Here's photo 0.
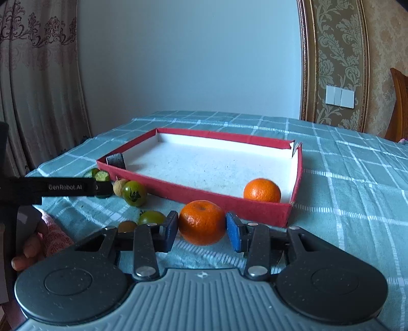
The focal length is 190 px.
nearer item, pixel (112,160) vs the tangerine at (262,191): the tangerine at (262,191)
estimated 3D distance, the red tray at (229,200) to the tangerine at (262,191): 1.5 inches
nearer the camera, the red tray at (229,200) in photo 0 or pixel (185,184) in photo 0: the red tray at (229,200) in photo 0
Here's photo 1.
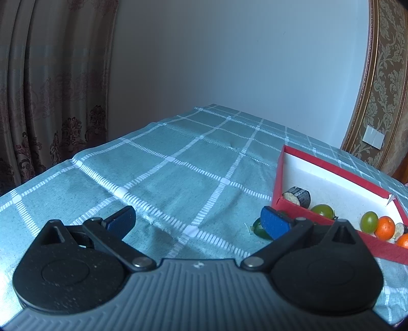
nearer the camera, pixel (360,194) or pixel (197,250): pixel (197,250)
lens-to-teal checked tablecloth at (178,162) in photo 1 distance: 11.0 inches
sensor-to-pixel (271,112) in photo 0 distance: 33.7 inches
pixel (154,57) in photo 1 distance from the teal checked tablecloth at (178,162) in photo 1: 28.6 inches
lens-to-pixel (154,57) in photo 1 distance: 30.8 inches
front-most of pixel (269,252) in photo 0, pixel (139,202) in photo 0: pixel (269,252) in photo 0
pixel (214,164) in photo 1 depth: 11.6 inches
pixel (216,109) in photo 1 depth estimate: 25.1 inches
